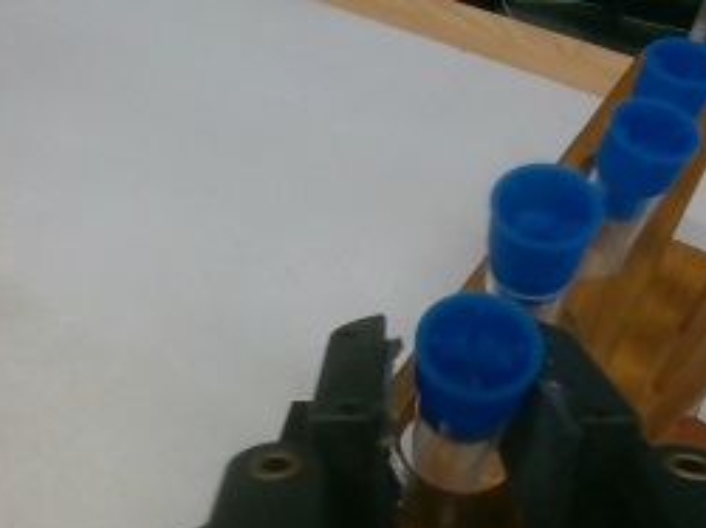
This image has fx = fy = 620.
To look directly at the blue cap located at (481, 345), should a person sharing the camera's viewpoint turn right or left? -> right
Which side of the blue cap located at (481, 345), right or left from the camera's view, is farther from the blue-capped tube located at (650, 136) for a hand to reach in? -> left
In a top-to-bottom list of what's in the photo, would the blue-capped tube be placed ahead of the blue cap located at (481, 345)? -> yes
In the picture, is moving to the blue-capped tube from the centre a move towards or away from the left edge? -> away from
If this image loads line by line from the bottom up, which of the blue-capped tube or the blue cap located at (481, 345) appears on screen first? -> the blue cap
